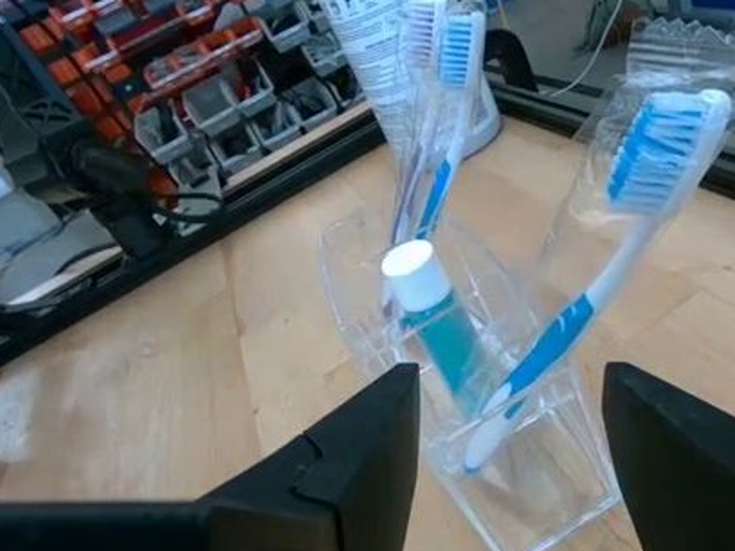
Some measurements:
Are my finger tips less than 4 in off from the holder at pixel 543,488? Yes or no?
No.
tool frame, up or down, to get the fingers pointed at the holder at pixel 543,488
Down.
